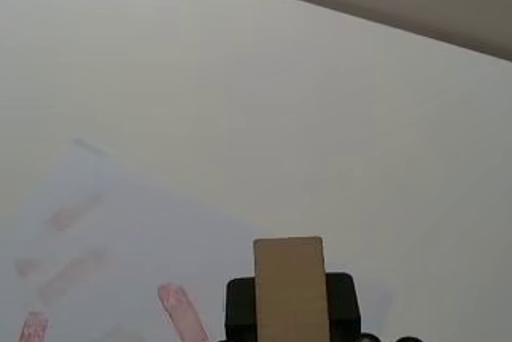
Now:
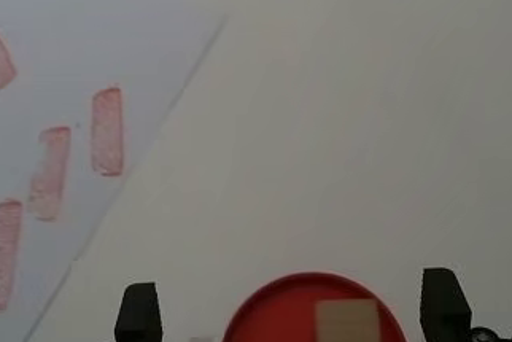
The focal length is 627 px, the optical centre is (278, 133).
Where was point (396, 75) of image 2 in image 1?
out of view
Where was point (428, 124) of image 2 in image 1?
out of view
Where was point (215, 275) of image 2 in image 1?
out of view
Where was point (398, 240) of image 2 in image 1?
out of view
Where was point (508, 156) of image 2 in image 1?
out of view
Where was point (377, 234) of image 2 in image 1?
out of view
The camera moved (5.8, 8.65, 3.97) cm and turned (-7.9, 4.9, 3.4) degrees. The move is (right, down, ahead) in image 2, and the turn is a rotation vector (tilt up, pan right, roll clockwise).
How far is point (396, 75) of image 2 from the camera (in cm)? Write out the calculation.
Match in image 1: out of view, so can't triangulate
Estimated depth ~ 27.8 cm
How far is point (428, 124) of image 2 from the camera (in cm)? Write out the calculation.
Match in image 1: out of view, so can't triangulate
Estimated depth ~ 26.7 cm
